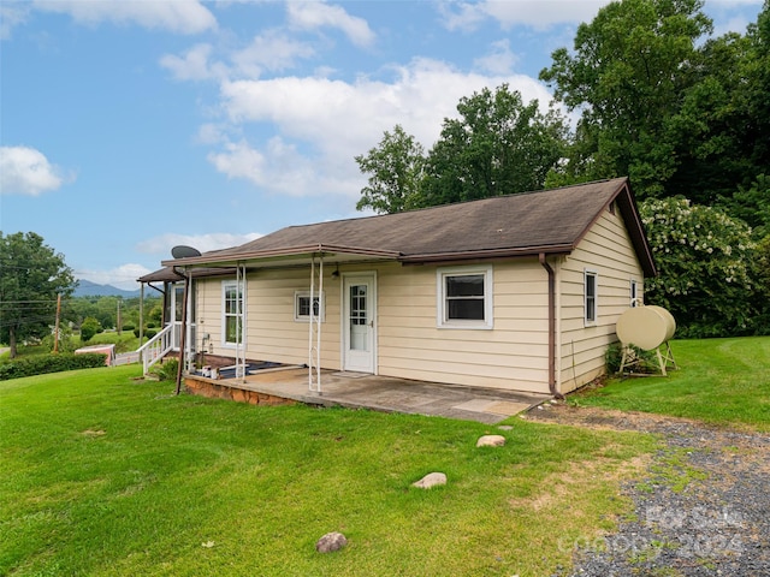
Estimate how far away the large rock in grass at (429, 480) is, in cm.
373.6
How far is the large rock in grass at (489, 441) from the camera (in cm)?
459.0
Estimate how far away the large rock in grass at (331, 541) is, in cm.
284.2
